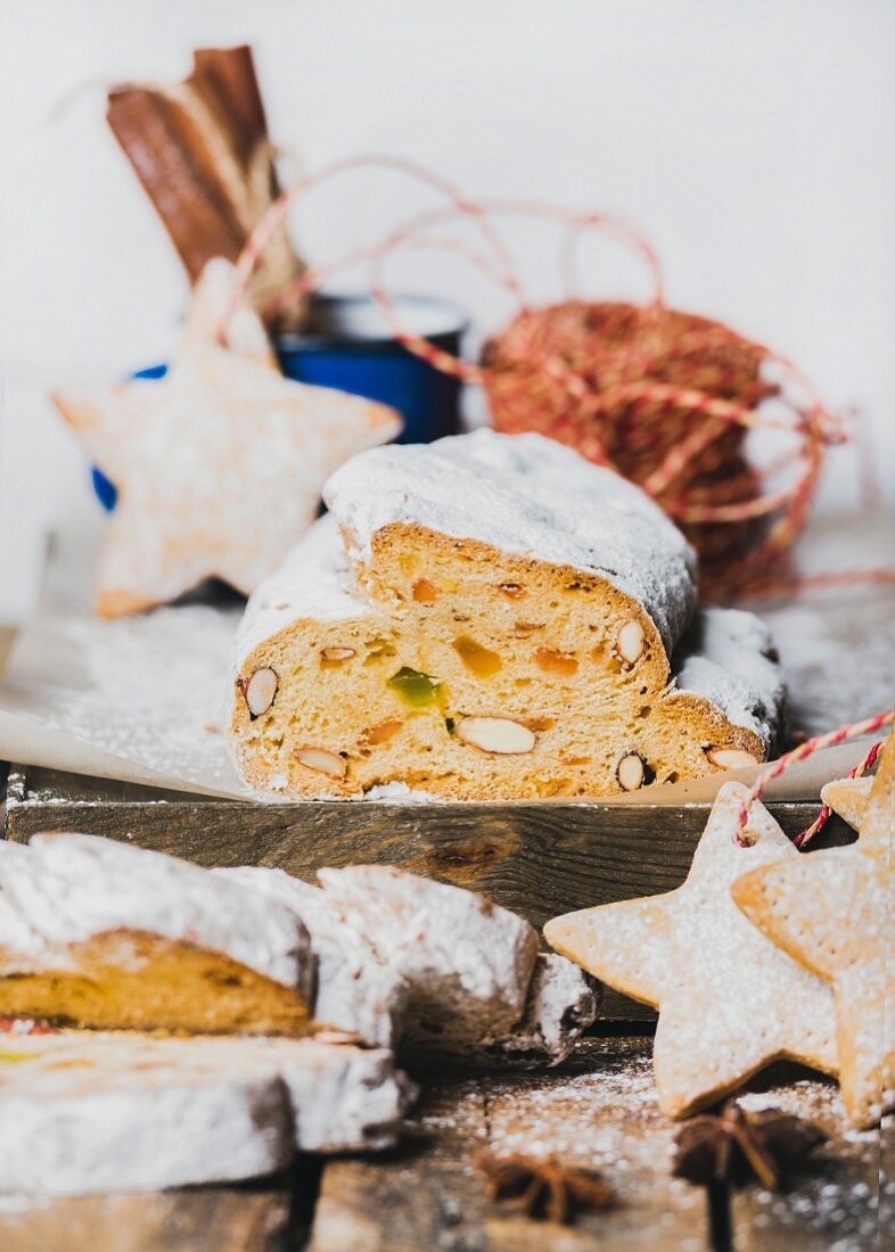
For a two-finger grasp, how wide is the sugar-dusted star cookie at <214, 458>? -> I'd put it at 8.2cm.
How much does the star anise at <744, 1146> measure along its longest side? -> 2.8cm, roughly.
Tell me the distance between the sugar-dusted star cookie at <214, 458> and the star anise at <744, 1146>. -> ~26.7cm
Ranking the star anise at <744, 1146> and the sugar-dusted star cookie at <214, 458> by distance from the camera, which comes out farther? -> It would be the sugar-dusted star cookie.
